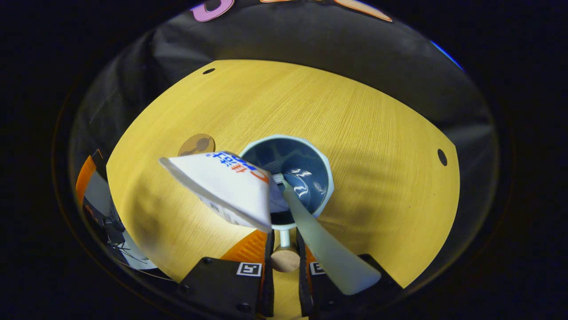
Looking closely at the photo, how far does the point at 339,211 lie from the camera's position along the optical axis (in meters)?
0.169

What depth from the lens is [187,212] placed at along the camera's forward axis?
0.171m

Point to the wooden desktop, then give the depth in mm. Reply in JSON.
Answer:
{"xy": [377, 133], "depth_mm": 223}

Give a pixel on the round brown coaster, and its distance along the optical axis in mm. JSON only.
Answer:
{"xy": [197, 145], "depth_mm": 220}

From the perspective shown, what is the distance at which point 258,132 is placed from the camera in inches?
9.00

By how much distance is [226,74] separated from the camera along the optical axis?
13.27 inches

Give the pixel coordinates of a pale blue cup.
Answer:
[327, 165]

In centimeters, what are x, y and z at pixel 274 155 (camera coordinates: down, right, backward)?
(-0.9, -1.0, -13.4)

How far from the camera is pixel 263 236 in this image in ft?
0.344

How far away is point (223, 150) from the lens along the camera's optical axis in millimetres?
216

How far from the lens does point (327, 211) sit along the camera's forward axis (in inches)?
6.70

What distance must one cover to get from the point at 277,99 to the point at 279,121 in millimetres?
73

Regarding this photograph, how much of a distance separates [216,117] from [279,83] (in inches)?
6.92

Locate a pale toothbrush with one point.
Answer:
(325, 250)

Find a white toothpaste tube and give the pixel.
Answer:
(222, 182)

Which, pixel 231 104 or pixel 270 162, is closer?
pixel 270 162

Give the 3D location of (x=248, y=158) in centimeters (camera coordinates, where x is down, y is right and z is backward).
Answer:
(-0.6, -3.0, -11.9)

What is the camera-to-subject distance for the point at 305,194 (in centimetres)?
15.2

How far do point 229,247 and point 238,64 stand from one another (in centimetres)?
58.9

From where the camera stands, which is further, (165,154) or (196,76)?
(196,76)

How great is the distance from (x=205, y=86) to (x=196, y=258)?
468 mm
